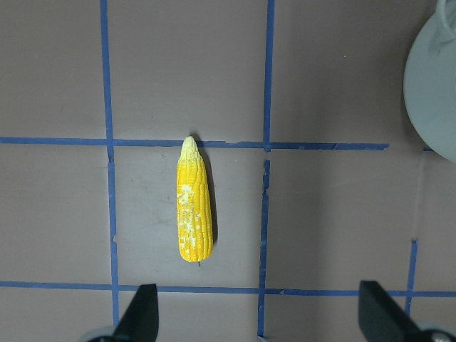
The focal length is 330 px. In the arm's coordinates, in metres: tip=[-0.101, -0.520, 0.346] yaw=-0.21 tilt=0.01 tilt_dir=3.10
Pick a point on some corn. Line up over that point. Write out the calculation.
Corn: at (192, 203)
Spot straight below the gripper: (241, 183)
Offset right in the image ≈ -0.070 m
Offset up in the image ≈ -0.021 m
Image right, in the arm's axes = (cos(yaw), sin(yaw)) = (cos(-0.21), sin(-0.21)) = (0.978, -0.208)
Image up, in the arm's axes = (-sin(yaw), cos(yaw)) = (0.208, 0.978)
Move = offset right · image right + offset up · image up = -0.070 · (0.978, -0.208) + (-0.021) · (0.208, 0.978) = (-0.073, -0.006) m
New position = tip + move = (-0.101, -0.520) + (-0.073, -0.006) = (-0.174, -0.526) m
Distance to move = √((-0.073)² + (-0.006)²) = 0.073 m
Lined up before the move (within 0.02 m)? 0.073 ≥ 0.02, so no
